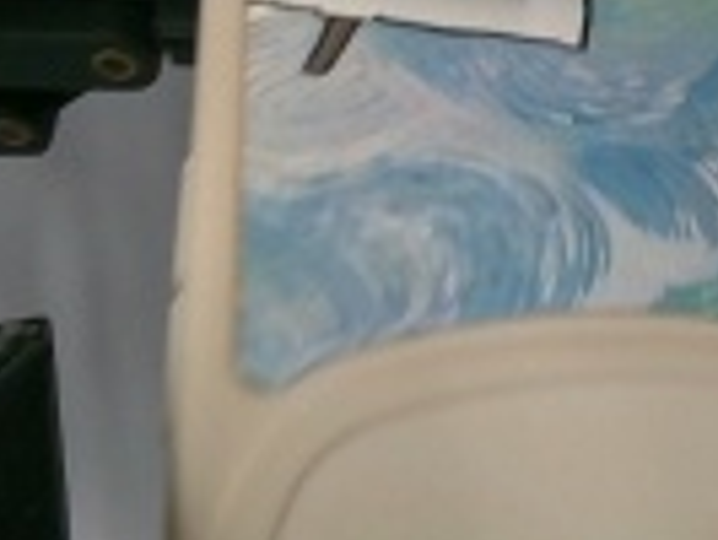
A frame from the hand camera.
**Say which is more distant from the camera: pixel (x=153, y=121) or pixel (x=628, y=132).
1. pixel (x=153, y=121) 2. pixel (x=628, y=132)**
1. pixel (x=153, y=121)

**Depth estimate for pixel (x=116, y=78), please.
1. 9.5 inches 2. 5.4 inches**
2. 5.4 inches

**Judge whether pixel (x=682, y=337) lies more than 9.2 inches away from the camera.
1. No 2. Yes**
1. No

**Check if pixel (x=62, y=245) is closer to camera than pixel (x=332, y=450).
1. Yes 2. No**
2. No

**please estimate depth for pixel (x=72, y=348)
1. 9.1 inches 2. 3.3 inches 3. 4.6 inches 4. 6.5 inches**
1. 9.1 inches

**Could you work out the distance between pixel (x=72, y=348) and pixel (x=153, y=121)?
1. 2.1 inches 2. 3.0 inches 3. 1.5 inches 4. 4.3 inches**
1. 2.1 inches

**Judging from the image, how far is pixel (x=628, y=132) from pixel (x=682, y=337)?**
0.9 inches

